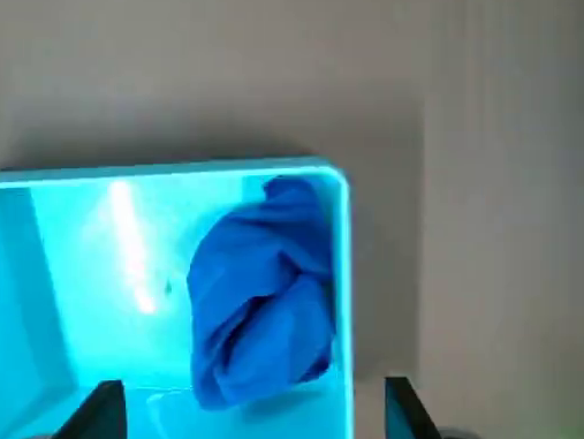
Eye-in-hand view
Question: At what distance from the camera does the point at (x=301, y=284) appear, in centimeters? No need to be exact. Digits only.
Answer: 35

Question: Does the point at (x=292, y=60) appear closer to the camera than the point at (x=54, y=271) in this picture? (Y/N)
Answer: Y

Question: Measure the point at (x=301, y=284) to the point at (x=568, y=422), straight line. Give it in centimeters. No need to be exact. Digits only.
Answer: 29

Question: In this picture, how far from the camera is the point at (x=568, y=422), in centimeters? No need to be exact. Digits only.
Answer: 41

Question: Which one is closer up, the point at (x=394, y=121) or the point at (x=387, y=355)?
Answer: point at (x=394, y=121)

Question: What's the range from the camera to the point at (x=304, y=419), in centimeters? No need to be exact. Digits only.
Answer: 38

